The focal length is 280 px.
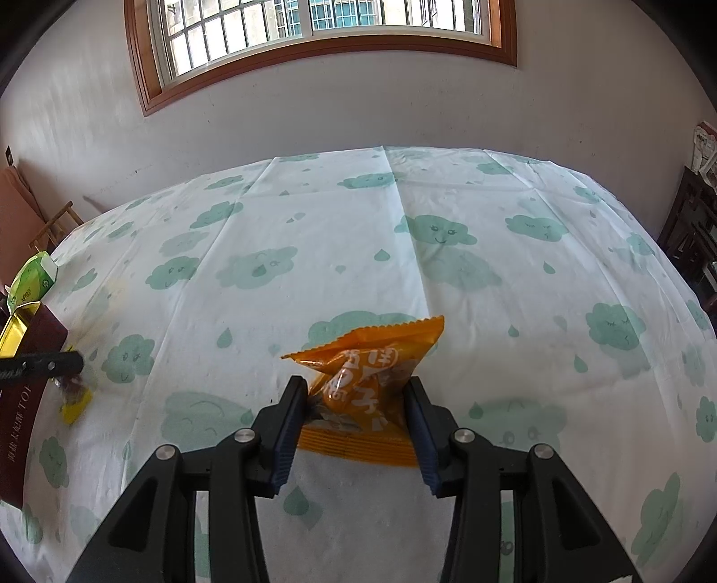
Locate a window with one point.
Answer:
(322,26)

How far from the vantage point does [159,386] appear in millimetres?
137

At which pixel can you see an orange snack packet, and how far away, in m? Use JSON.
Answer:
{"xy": [368, 381], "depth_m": 0.098}

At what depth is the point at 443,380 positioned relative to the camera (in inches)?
5.08

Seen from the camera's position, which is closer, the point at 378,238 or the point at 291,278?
the point at 291,278

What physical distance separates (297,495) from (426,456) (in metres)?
0.063

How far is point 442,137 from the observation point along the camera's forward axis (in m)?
0.857

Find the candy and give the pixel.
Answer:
[75, 403]

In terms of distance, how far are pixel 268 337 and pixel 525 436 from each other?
149mm

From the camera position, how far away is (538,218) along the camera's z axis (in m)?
0.221

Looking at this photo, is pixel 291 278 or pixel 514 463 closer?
pixel 514 463

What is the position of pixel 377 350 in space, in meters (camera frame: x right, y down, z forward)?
(0.009, 0.015, 0.100)

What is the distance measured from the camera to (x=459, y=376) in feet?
0.423

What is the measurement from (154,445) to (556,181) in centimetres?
51.2

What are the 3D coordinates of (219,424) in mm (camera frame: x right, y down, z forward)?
(-69, 60, 122)

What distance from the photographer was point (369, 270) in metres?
0.185

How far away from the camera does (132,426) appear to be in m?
0.118

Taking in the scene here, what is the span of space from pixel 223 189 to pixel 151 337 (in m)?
0.253

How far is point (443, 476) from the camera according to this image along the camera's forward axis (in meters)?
0.062

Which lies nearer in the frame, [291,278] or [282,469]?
[282,469]
